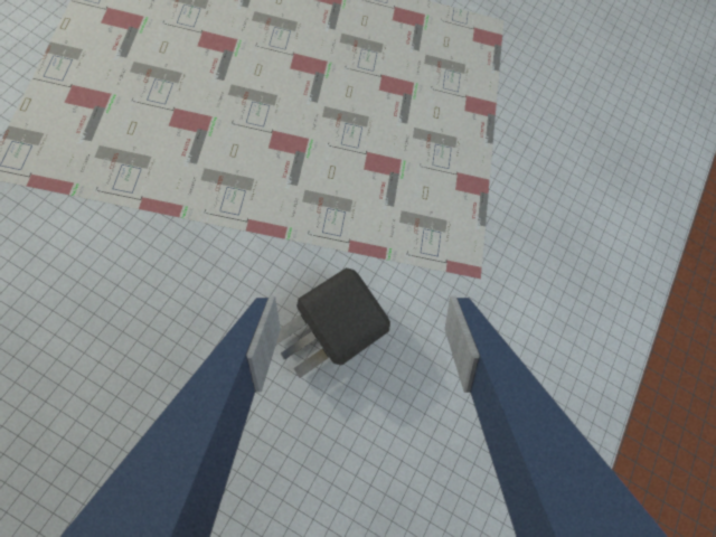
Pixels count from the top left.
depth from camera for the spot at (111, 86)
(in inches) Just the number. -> 8.5
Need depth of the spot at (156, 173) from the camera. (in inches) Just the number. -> 8.1
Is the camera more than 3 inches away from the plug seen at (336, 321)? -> Yes.
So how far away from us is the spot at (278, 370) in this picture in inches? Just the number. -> 7.5
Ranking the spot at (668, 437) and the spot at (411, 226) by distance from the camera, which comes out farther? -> spot at (668, 437)
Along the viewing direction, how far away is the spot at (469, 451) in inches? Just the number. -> 7.6
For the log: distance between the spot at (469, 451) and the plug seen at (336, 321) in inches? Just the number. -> 4.3
